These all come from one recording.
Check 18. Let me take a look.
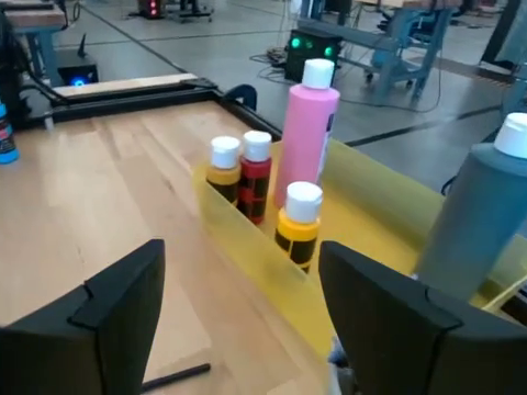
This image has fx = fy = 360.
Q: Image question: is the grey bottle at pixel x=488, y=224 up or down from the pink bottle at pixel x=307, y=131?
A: Down
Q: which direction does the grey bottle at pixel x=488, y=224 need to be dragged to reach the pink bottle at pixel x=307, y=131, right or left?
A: Left
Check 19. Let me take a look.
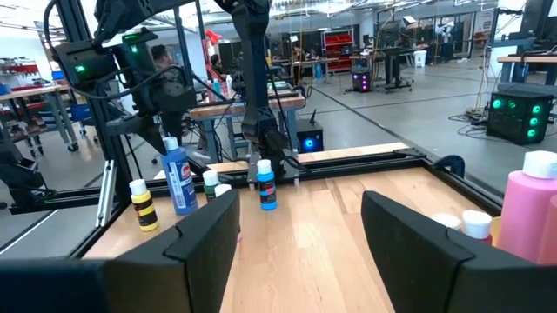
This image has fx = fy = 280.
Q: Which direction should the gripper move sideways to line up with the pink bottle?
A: Right
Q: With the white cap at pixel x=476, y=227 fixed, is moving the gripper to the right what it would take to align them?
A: Yes
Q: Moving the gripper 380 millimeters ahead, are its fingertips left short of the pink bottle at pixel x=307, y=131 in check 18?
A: No
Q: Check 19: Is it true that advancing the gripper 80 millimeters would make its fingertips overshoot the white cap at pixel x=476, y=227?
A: No
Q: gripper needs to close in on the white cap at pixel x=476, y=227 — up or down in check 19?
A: Down
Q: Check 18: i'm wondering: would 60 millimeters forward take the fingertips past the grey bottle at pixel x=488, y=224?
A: No
